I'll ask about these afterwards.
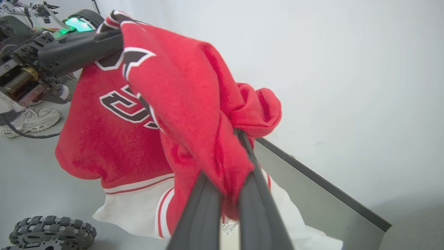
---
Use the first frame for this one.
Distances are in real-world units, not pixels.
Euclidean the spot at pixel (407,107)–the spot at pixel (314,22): 29.2 centimeters.
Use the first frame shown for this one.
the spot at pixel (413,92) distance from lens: 33.6 centimeters.
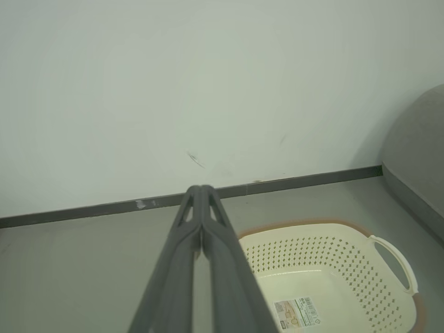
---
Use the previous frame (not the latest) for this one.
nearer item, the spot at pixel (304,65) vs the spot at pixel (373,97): The spot at pixel (373,97).
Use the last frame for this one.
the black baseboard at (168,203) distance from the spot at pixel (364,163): 63.5 centimeters.
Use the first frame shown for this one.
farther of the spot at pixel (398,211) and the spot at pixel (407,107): The spot at pixel (398,211).
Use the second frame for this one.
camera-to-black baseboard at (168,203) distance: 71.2 centimeters.
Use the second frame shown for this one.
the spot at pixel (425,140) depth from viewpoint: 54.5 centimeters.
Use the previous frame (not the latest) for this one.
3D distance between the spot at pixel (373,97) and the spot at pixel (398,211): 32.4 centimeters.
